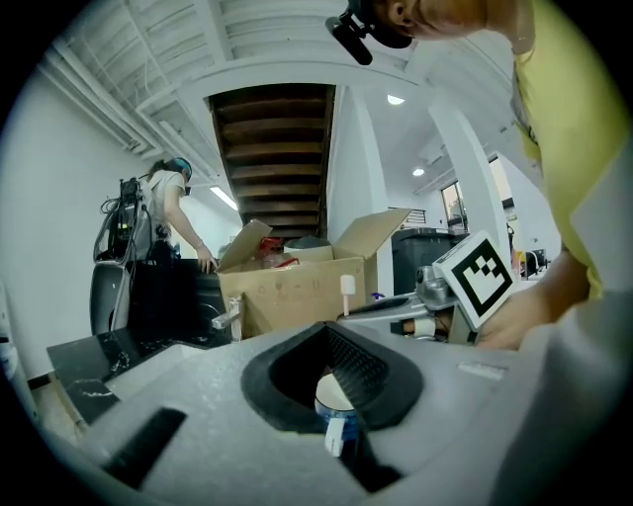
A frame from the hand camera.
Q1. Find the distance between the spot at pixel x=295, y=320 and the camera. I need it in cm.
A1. Around 47.3 centimetres.

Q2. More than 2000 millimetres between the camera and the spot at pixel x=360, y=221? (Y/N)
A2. N.

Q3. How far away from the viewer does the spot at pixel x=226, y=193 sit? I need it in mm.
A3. It's roughly 2708 millimetres from the lens.

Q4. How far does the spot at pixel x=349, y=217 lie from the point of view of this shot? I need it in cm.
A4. Its depth is about 128.2 centimetres.

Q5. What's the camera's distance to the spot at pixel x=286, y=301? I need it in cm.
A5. 46.9 centimetres from the camera.

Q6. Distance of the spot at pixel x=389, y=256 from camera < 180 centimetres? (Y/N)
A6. Y.

